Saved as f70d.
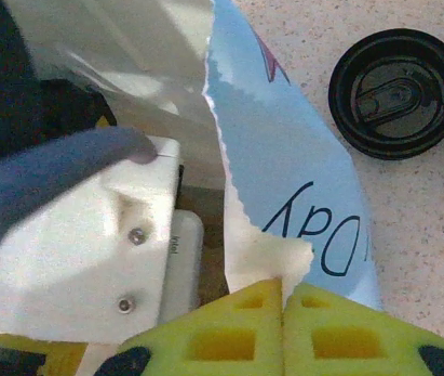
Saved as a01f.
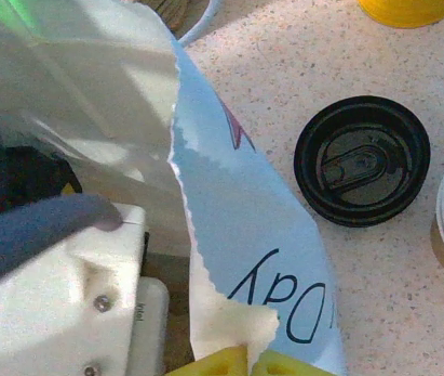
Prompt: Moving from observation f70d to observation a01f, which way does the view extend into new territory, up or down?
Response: up

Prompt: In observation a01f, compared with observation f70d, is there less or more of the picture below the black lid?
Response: less

